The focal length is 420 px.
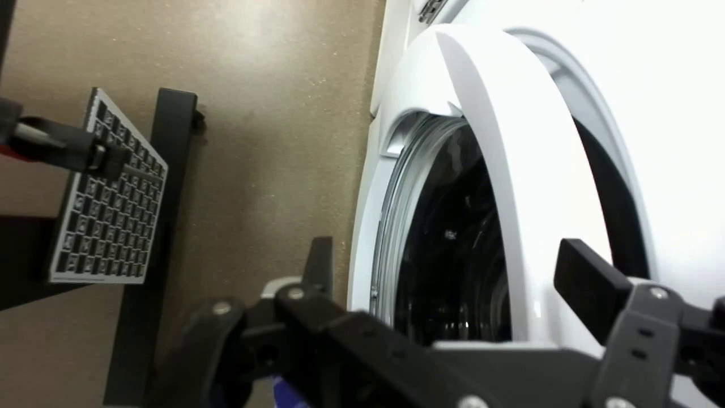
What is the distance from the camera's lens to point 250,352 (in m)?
0.111

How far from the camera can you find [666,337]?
0.090m

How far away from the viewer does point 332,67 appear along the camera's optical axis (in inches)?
40.69

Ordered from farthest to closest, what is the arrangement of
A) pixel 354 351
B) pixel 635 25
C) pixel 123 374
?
pixel 123 374 → pixel 635 25 → pixel 354 351

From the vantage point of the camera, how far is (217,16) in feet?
3.216

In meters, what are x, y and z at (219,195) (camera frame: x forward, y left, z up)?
(0.955, 0.336, 0.023)

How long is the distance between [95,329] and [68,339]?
2.00 inches

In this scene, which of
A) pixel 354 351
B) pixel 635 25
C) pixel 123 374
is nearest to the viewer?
pixel 354 351

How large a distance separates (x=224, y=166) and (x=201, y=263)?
22.6 centimetres

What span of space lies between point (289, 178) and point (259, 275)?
0.238 m

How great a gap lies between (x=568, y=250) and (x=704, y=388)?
0.173 ft

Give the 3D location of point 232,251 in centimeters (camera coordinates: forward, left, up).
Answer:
(95.2, 30.6, -10.7)

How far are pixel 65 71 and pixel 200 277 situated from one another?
53.3 cm

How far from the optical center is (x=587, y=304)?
137mm

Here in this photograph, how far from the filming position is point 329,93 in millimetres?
1029

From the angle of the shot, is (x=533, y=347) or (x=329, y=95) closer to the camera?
(x=533, y=347)

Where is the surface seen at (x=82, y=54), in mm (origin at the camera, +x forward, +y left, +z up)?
(912, 620, 331)

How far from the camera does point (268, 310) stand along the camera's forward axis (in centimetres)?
11.5

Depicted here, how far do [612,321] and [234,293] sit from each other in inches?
36.13

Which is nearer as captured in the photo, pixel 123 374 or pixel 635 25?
pixel 635 25

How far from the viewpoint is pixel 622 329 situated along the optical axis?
93 mm

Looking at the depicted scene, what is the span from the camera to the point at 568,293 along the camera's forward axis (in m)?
0.149
